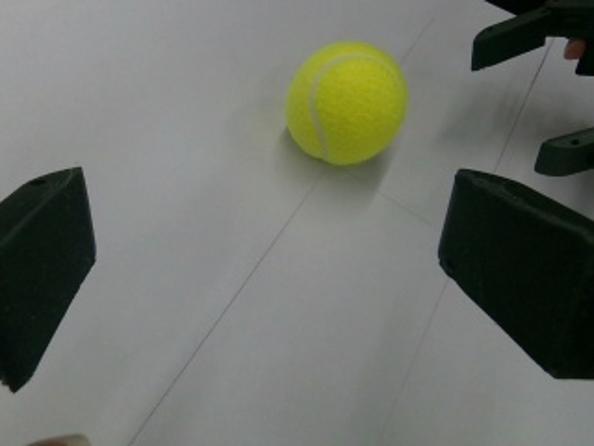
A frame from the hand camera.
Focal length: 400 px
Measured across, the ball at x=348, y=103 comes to 6.2 cm.
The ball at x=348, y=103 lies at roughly 20.0 cm from the camera.
